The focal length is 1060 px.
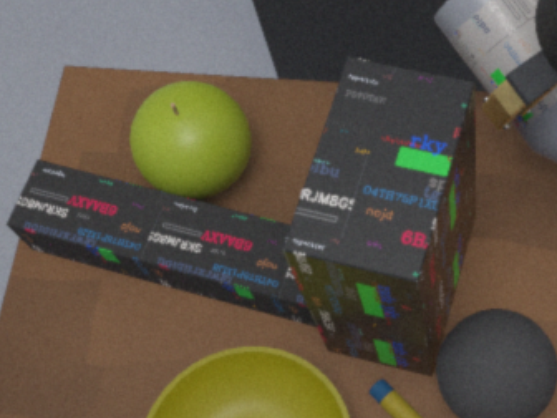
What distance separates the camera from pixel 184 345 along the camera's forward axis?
64.0 centimetres

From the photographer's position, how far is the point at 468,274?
627mm

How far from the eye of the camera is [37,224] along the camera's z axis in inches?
25.31

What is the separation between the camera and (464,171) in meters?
0.537

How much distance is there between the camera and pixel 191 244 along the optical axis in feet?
2.036

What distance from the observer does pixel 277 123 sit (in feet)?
2.268

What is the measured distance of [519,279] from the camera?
620 millimetres

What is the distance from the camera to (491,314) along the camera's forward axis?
0.557m
